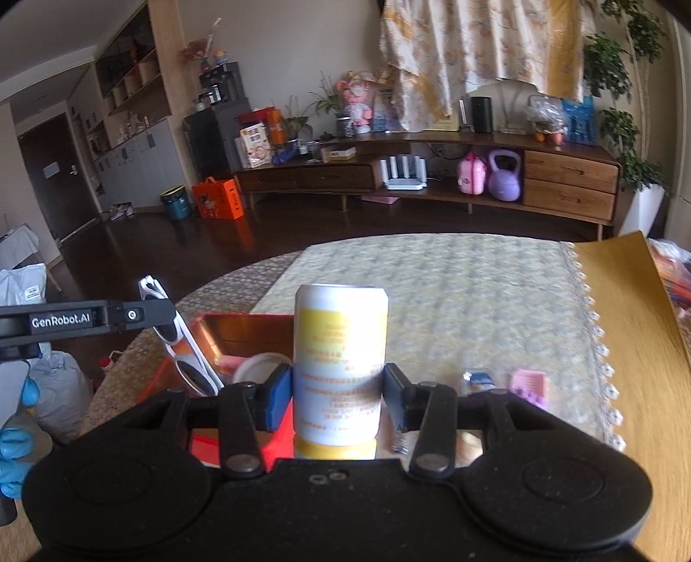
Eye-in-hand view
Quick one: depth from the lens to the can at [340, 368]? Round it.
0.1 m
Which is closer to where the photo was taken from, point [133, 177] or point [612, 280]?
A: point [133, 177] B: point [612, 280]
B: point [612, 280]
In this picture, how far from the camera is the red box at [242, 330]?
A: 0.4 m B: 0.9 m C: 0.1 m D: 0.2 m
A: 0.4 m
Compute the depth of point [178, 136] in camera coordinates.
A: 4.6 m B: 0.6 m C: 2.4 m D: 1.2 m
C: 2.4 m
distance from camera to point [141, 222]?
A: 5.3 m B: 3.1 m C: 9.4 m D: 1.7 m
B: 3.1 m
